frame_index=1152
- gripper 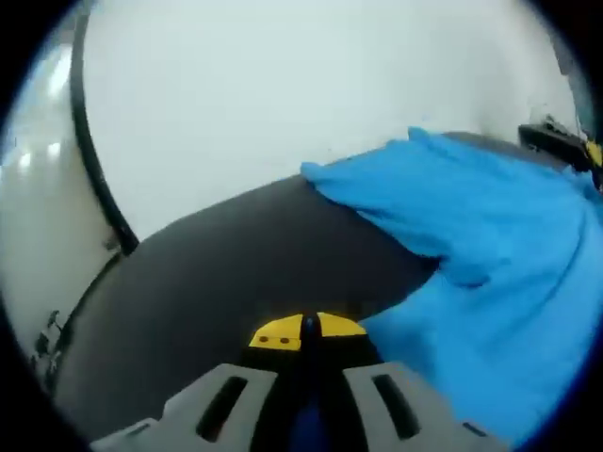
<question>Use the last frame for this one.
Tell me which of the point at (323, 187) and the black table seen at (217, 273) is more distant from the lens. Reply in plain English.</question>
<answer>The point at (323, 187), I'd say.</answer>
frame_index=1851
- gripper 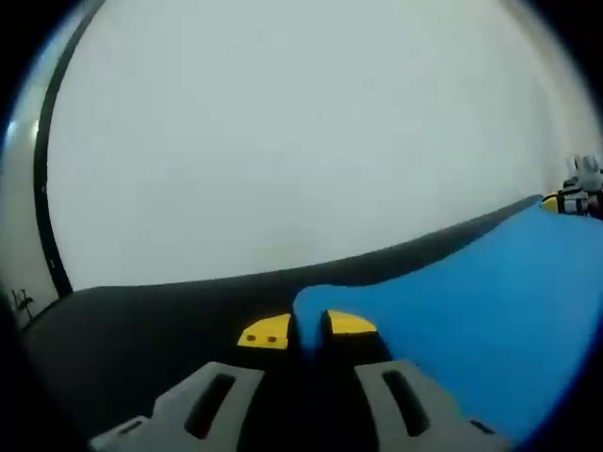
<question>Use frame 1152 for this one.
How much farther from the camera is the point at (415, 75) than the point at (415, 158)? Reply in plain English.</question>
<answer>That's about 9.5 centimeters.</answer>
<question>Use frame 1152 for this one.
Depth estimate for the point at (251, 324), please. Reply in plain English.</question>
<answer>13.8 centimeters or so.</answer>
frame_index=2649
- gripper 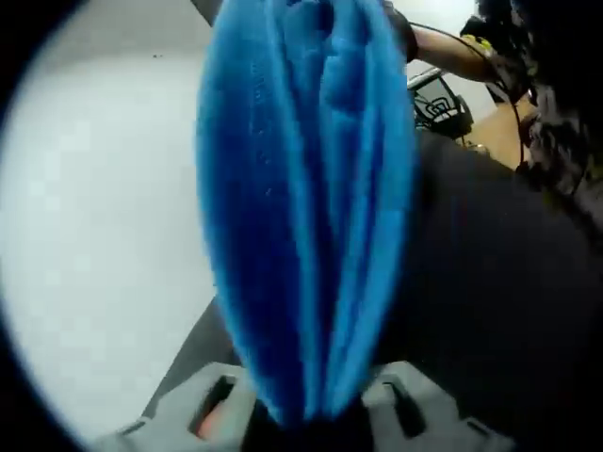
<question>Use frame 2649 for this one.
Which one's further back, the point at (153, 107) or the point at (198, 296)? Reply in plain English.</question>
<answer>the point at (153, 107)</answer>
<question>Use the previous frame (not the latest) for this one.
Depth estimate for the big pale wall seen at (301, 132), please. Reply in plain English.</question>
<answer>20.3 centimeters or so.</answer>
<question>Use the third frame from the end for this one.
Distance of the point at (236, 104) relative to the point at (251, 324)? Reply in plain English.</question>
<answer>The distance is about 48.5 centimeters.</answer>
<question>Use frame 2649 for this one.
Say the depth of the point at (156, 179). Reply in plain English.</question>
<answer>Looks like 55.9 centimeters.</answer>
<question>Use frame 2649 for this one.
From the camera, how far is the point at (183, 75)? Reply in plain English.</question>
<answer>Maybe 89.3 centimeters.</answer>
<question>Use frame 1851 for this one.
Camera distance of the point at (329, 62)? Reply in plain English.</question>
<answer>Estimated at 18.3 centimeters.</answer>
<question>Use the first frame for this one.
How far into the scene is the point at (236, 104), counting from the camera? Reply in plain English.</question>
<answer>Somewhere near 41.1 centimeters.</answer>
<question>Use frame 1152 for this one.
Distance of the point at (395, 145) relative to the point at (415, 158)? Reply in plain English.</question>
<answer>It's about 12.7 centimeters.</answer>
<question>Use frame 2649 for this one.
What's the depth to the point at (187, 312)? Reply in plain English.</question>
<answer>Its depth is about 46.5 centimeters.</answer>
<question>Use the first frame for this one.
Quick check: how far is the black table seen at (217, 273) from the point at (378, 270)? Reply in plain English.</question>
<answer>Just about 17.6 centimeters.</answer>
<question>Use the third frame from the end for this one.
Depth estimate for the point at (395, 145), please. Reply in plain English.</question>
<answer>Its depth is about 42.6 centimeters.</answer>
